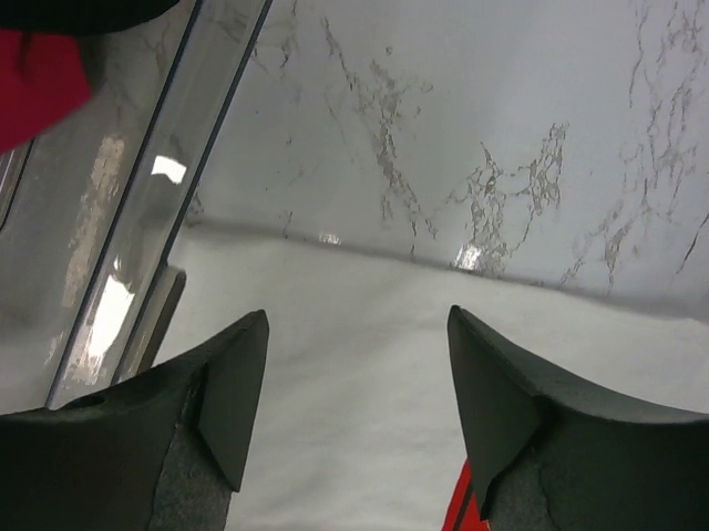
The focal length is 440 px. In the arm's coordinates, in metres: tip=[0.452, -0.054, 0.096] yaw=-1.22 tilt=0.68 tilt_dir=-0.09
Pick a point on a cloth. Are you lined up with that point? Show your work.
Cloth: at (42, 80)
Going straight down, the gripper lands at: (307, 265)
Gap right in the image ~ -0.093 m
Gap up in the image ~ 0.081 m
Image right, in the arm's axes = (cos(yaw), sin(yaw)) = (cos(-1.22), sin(-1.22)) = (0.344, -0.939)
Image up, in the arm's axes = (-sin(yaw), cos(yaw)) = (0.939, 0.344)
Move = gap right * image right + gap up * image up = -0.093 * (0.344, -0.939) + 0.081 * (0.939, 0.344) = (0.044, 0.115) m
New position = tip + move = (0.452, -0.054) + (0.044, 0.115) = (0.496, 0.061) m
Distance to move = sqrt(0.044**2 + 0.115**2) = 0.123 m
Lined up (within 0.02 m)? 0.123 >= 0.02, so no
